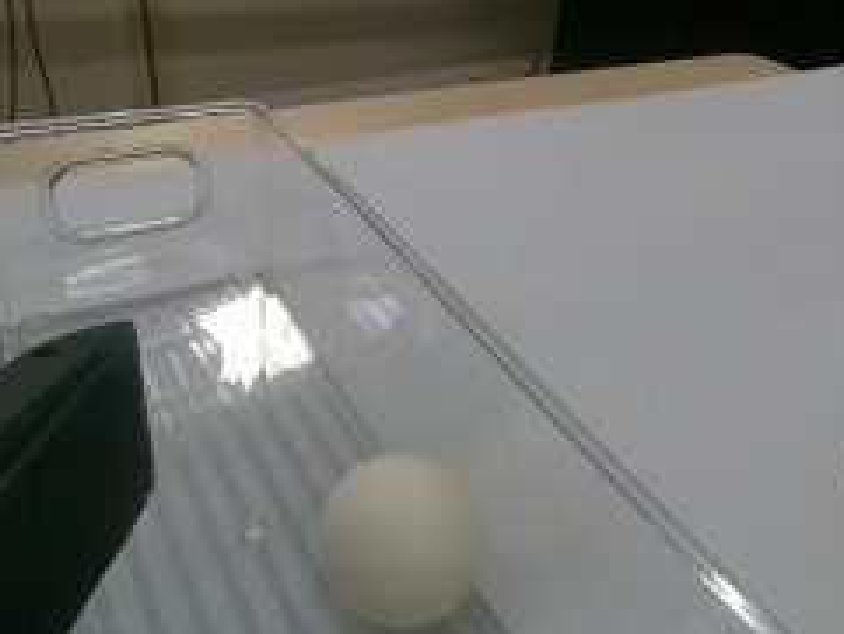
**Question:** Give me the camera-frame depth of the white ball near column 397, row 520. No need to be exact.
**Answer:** ~17 cm

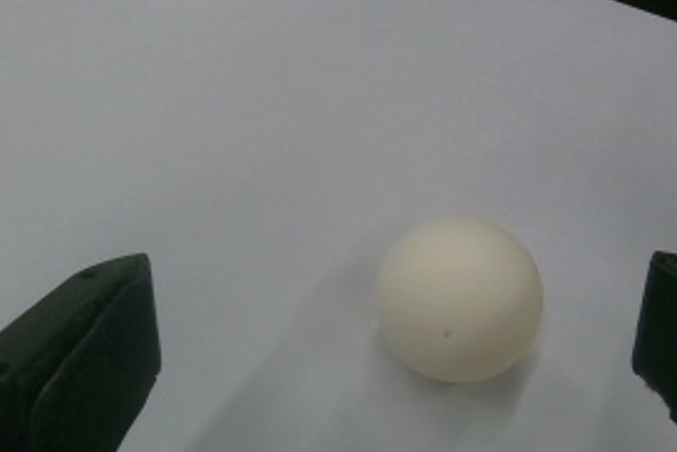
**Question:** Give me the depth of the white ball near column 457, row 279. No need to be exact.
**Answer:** ~12 cm

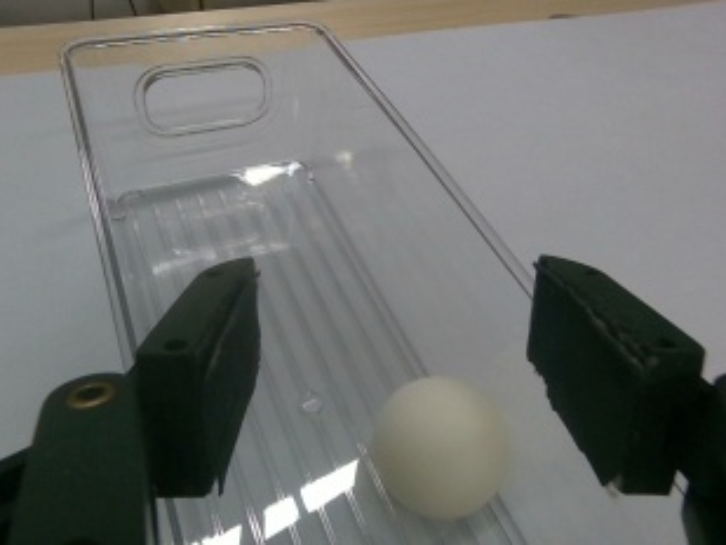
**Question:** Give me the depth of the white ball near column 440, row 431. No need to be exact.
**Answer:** ~14 cm

